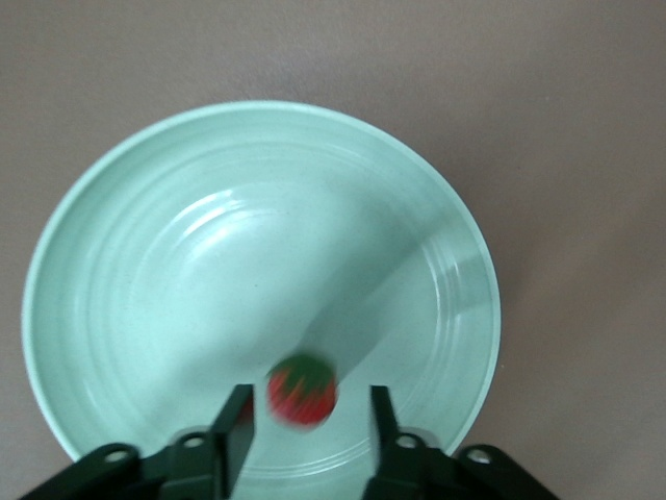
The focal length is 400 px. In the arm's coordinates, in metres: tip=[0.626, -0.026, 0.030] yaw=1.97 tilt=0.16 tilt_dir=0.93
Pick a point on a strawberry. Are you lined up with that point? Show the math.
Strawberry: at (302, 393)
Going straight down, the gripper lands at: (310, 398)
Offset right in the picture: about -0.004 m
Offset up in the picture: about 0.002 m
Picture right, in the arm's axes = (cos(yaw), sin(yaw)) = (cos(1.97), sin(1.97)) = (-0.389, 0.921)
Picture up, in the arm's axes = (-sin(yaw), cos(yaw)) = (-0.921, -0.389)
Move = offset right * picture right + offset up * picture up = -0.004 * (-0.389, 0.921) + 0.002 * (-0.921, -0.389) = (0.000, -0.004) m
Goal = tip + move = (0.626, -0.026) + (0.000, -0.004) = (0.626, -0.030) m
Length of the move = sqrt(0.000^2 + (-0.004)^2) = 0.004 m
Lined up (within 0.02 m)? 0.004 < 0.02, so yes
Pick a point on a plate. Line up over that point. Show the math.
Plate: at (246, 231)
Going straight down, the gripper lands at: (310, 398)
Offset right in the picture: about -0.026 m
Offset up in the picture: about 0.067 m
Picture right, in the arm's axes = (cos(yaw), sin(yaw)) = (cos(1.97), sin(1.97)) = (-0.389, 0.921)
Picture up, in the arm's axes = (-sin(yaw), cos(yaw)) = (-0.921, -0.389)
Move = offset right * picture right + offset up * picture up = -0.026 * (-0.389, 0.921) + 0.067 * (-0.921, -0.389) = (-0.052, -0.050) m
Goal = tip + move = (0.626, -0.026) + (-0.052, -0.050) = (0.574, -0.076) m
Length of the move = sqrt((-0.052)^2 + (-0.050)^2) = 0.072 m
Already lined up (within 0.02 m)? 0.072 >= 0.02, so no
